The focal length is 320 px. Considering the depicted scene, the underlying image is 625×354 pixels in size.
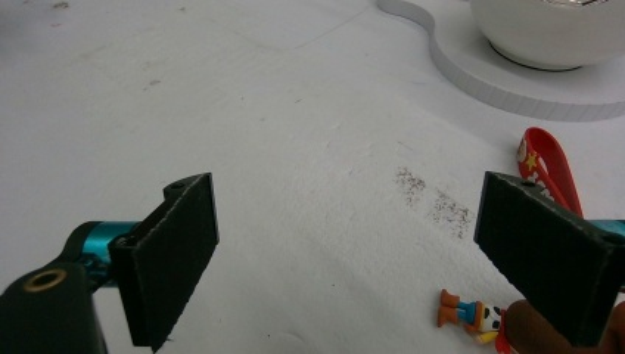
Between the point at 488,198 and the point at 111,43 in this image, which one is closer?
the point at 488,198

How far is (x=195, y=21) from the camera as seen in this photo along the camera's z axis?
13.38 inches

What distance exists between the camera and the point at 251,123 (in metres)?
0.230

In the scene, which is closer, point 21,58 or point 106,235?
point 106,235

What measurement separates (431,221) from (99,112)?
0.818 feet

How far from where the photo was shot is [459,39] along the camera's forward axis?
10.80 inches

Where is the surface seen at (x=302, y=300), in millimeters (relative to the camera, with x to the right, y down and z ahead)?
(-4, 58, 150)

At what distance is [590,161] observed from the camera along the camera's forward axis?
0.199 metres

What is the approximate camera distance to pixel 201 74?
0.896 ft

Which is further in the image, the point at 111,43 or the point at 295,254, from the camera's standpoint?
the point at 111,43

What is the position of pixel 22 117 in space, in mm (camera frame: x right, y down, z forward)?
(-222, -46, 244)

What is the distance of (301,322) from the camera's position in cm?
14.3

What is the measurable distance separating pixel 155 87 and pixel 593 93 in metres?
0.327

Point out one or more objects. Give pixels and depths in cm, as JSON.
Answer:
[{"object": "red strap", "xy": [546, 167], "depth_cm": 18.0}, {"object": "bowl", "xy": [552, 28], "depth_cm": 19.8}]

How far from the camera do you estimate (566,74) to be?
236mm

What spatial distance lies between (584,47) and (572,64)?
0.018 meters

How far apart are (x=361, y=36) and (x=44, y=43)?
318 millimetres

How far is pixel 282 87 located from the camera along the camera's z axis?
10.13 inches
